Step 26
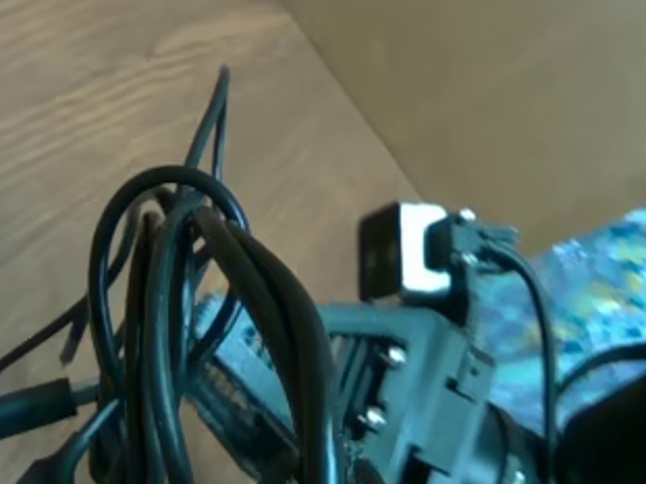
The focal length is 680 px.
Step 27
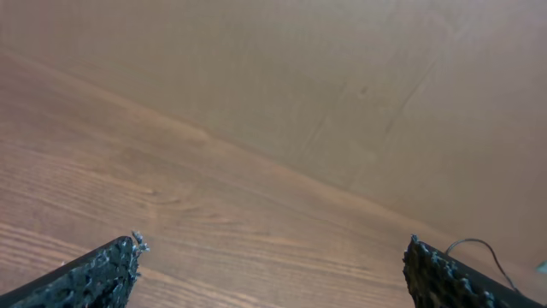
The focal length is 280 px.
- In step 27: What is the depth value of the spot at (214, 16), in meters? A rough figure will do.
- Maybe 0.54 meters.
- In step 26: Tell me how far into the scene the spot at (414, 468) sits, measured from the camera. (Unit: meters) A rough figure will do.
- 0.22 meters, roughly.
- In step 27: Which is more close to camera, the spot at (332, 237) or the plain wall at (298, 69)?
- The spot at (332, 237) sits closer.
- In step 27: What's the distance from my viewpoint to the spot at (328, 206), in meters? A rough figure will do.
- Its depth is about 0.59 meters.
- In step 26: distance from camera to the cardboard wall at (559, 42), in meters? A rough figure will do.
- I'd say 0.71 meters.
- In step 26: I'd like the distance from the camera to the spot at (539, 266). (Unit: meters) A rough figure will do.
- Somewhere near 0.88 meters.
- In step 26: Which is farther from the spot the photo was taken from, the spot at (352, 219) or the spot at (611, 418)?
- I think the spot at (352, 219).
